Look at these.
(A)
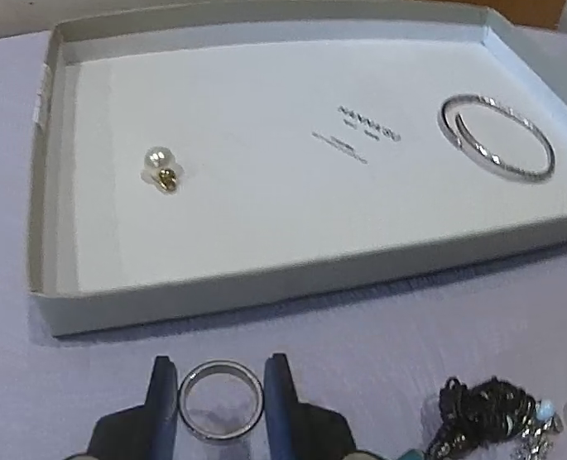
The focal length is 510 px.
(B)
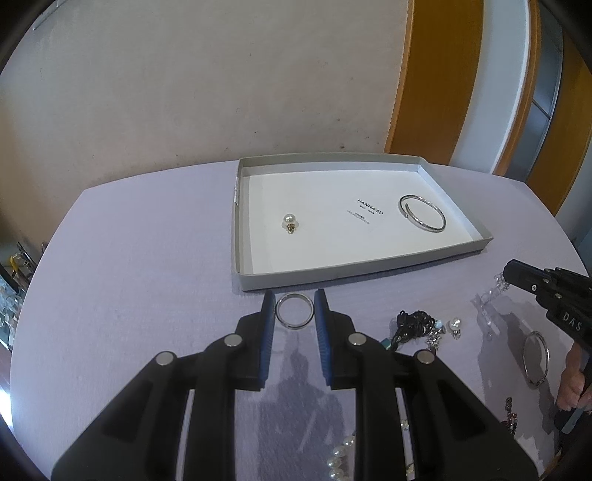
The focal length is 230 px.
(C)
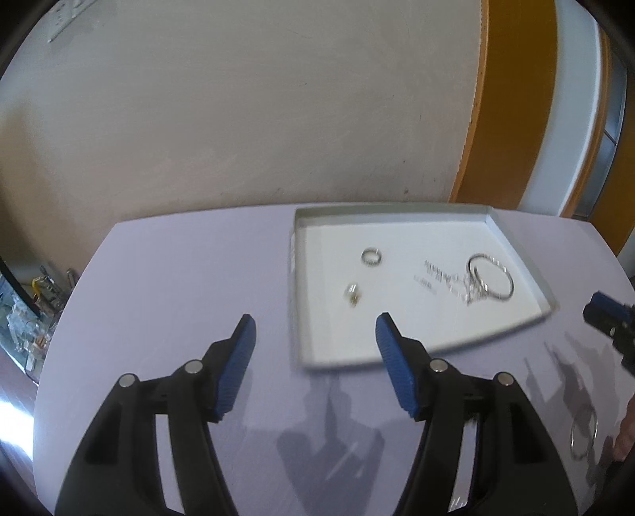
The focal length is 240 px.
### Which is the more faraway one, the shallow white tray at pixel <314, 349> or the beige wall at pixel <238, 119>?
the beige wall

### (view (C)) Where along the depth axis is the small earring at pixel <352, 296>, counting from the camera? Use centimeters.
around 23.2 cm

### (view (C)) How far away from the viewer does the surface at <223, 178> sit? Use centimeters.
around 33.0 cm

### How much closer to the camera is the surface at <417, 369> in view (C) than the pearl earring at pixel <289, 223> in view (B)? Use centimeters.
16.0 cm

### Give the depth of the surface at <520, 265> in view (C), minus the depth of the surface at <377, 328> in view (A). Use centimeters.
6.6 cm

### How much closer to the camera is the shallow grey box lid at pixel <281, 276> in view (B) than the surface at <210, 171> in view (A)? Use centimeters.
4.6 cm

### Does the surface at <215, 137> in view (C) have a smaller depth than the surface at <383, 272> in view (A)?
nope

